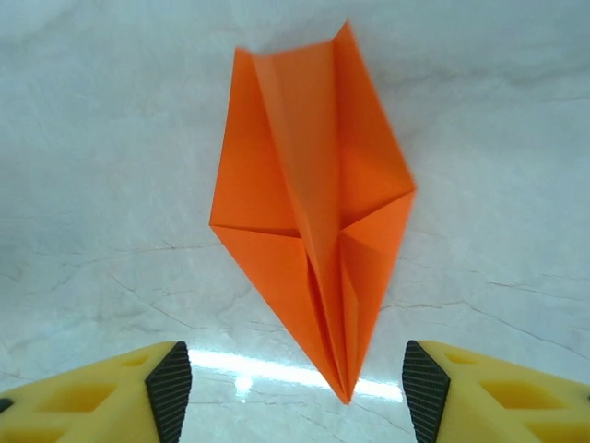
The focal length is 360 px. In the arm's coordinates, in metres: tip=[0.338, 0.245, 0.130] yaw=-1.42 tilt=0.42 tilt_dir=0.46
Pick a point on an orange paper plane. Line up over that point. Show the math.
Orange paper plane: pixel (316, 188)
Where the gripper would land: (319, 283)
Gap right in the image ≈ -0.001 m
Gap up in the image ≈ 0.047 m
Image right, in the arm's axes = (cos(yaw), sin(yaw)) = (cos(-1.42), sin(-1.42)) = (0.150, -0.989)
Image up, in the arm's axes = (-sin(yaw), cos(yaw)) = (0.989, 0.150)
Move = gap right × image right + gap up × image up = -0.001 × (0.150, -0.989) + 0.047 × (0.989, 0.150) = (0.046, 0.008) m
Target = tip + move = (0.338, 0.245) + (0.046, 0.008) = (0.384, 0.253) m
Length of the move = √(0.046² + 0.008²) = 0.047 m
Lined up before moving (within 0.02 m)? 0.047 ≥ 0.02, so no
